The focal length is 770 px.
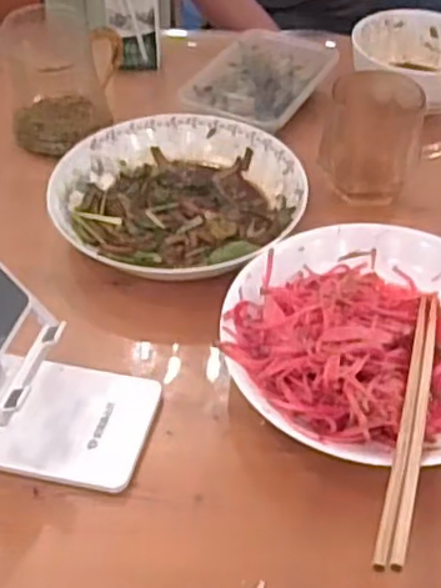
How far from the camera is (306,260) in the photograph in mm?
551

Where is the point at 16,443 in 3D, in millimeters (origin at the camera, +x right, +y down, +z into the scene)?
(-121, 90, 465)

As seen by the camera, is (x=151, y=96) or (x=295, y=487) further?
(x=151, y=96)

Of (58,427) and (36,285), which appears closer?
(58,427)

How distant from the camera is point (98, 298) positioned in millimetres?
561

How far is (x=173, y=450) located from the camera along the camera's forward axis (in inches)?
18.40

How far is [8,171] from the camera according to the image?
2.198ft

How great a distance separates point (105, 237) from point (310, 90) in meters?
0.25

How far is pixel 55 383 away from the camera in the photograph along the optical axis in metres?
0.50

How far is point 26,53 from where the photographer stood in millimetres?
663

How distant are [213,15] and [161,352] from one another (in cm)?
72.9

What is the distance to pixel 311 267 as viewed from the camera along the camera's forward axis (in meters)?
0.55

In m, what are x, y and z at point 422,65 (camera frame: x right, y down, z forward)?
(0.205, -0.231, 0.765)

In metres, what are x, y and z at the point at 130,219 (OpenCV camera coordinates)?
(-0.068, -0.057, 0.593)

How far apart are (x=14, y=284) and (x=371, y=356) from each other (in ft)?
0.71

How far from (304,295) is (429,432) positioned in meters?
0.12

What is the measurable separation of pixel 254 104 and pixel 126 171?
0.435 feet

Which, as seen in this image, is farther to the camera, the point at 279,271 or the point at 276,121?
the point at 276,121

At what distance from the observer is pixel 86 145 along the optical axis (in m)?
0.64

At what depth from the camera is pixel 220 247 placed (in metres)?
0.56

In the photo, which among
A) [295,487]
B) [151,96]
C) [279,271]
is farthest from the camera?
[151,96]

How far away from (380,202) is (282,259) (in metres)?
0.13

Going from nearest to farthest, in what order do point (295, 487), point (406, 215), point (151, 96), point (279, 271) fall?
point (295, 487)
point (279, 271)
point (406, 215)
point (151, 96)
